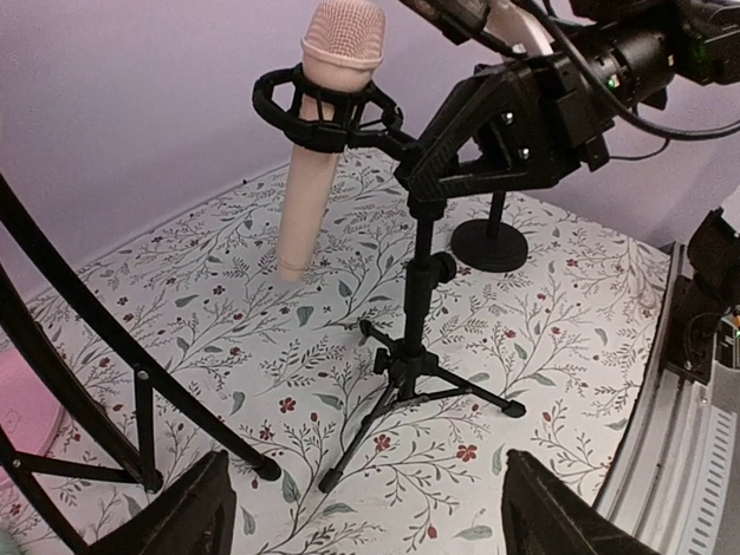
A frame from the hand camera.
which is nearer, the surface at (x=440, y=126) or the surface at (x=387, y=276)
Pretty sure it's the surface at (x=440, y=126).
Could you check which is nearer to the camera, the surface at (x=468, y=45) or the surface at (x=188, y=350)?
the surface at (x=188, y=350)
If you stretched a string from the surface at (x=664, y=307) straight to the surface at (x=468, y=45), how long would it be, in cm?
The distance is about 54.9 centimeters.
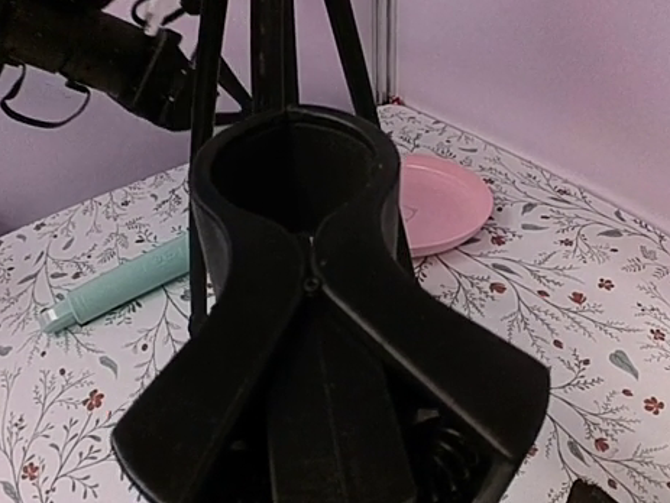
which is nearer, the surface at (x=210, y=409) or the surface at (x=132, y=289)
Pretty sure it's the surface at (x=210, y=409).
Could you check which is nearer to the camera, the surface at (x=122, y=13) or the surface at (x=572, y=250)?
the surface at (x=572, y=250)
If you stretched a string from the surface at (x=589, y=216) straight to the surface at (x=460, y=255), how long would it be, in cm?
The distance is about 17.7 centimeters.
